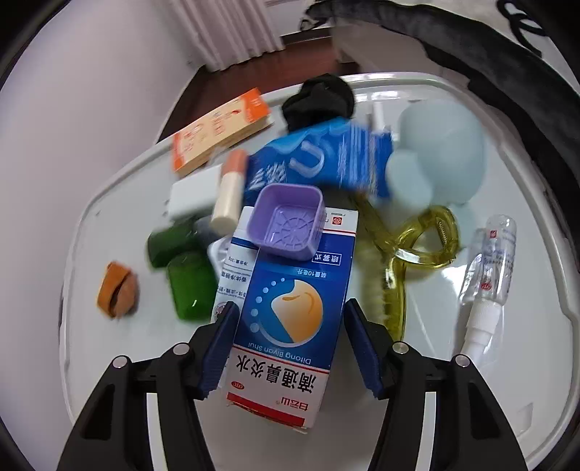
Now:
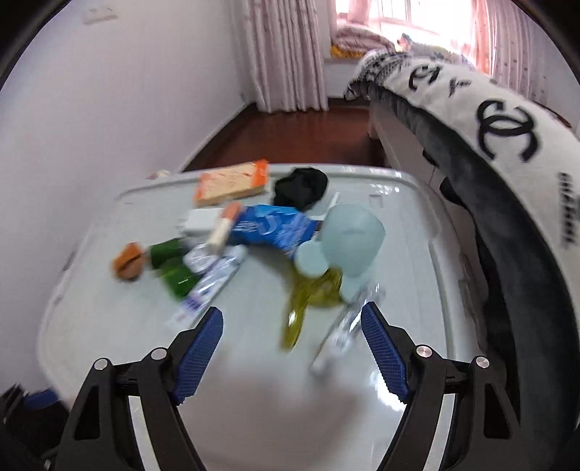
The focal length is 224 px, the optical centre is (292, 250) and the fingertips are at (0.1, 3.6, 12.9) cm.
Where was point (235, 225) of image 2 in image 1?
[247, 181]
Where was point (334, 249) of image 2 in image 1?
[434, 163]
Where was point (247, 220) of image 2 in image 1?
[262, 167]
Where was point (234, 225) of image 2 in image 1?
[246, 181]
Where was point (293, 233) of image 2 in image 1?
[360, 156]
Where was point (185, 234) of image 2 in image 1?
[176, 222]
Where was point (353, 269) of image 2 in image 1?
[463, 193]
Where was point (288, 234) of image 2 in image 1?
[353, 160]
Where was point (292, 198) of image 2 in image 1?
[330, 109]
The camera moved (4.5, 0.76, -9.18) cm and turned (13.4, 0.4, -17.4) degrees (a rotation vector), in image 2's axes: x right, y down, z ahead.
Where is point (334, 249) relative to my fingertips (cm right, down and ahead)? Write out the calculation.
Same point in image 1: (434, 163)
Lens distortion: too large to triangulate
Depth: about 18.6 cm
Right of the camera = (x - centre x) * depth / focal length = (334 - 292) * 18.6 / 224 = 3.5 cm
Down from the camera = (y - centre y) * depth / focal length = (249 - 250) * 18.6 / 224 = -0.1 cm
Offset = (right, down, depth) - fingertips = (3.5, -0.1, 18.6) - (0.1, 3.6, 12.9) = (3.4, -3.7, 5.7) cm
Between the fingers? no
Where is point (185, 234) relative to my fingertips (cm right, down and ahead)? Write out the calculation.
Same point in image 1: (176, 222)
Lens distortion: too large to triangulate
Depth: about 26.2 cm
Right of the camera: about -13.6 cm
Down from the camera: about -2.0 cm
Offset = (right, down, depth) - fingertips = (-13.6, -2.0, 26.2) - (0.1, 3.6, 12.9) = (-13.7, -5.6, 13.3) cm
Between the fingers? no
